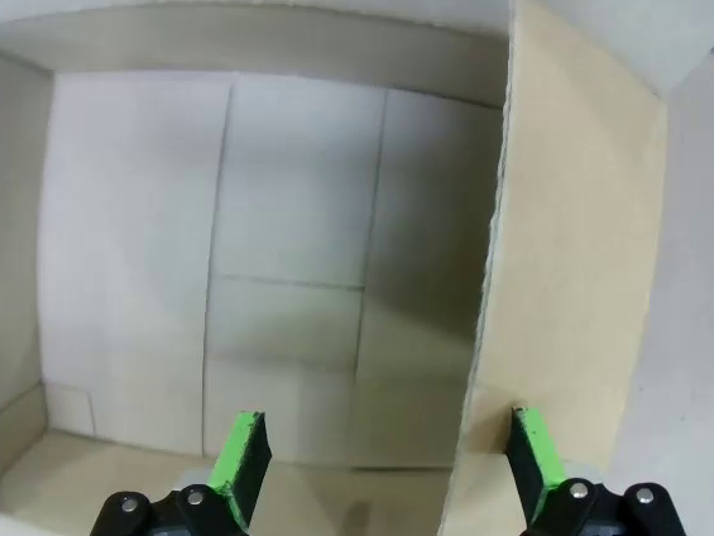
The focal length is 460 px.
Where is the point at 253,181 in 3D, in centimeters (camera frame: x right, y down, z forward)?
(-6.1, -5.1, 26.3)

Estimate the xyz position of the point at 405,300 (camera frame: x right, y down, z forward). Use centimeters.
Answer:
(3.0, 2.0, 28.2)

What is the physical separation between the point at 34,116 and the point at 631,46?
0.319 metres

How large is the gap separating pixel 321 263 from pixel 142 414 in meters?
0.160

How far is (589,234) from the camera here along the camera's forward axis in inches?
5.87

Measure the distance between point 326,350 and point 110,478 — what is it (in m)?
0.162

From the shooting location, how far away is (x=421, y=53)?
0.657 feet

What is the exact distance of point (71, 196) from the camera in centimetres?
25.2

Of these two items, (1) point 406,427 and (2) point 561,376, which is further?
(1) point 406,427

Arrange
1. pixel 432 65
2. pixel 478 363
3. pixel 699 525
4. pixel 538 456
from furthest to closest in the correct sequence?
1. pixel 699 525
2. pixel 432 65
3. pixel 478 363
4. pixel 538 456

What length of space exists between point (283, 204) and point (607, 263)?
0.180 meters

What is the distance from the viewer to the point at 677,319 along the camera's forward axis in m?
0.312

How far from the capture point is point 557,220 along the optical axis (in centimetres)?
13.8

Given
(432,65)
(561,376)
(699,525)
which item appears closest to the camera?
(561,376)

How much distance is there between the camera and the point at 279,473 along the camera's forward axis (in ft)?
0.906

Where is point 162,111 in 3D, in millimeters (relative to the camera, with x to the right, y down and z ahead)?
(-118, -95, 251)

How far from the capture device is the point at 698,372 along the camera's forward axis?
1.065 ft

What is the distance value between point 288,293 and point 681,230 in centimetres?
30.3

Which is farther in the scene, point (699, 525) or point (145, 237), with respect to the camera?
point (699, 525)

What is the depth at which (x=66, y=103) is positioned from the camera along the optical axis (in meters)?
0.242

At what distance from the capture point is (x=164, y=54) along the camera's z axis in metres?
0.220

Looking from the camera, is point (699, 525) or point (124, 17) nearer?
point (124, 17)

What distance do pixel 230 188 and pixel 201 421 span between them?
152 millimetres
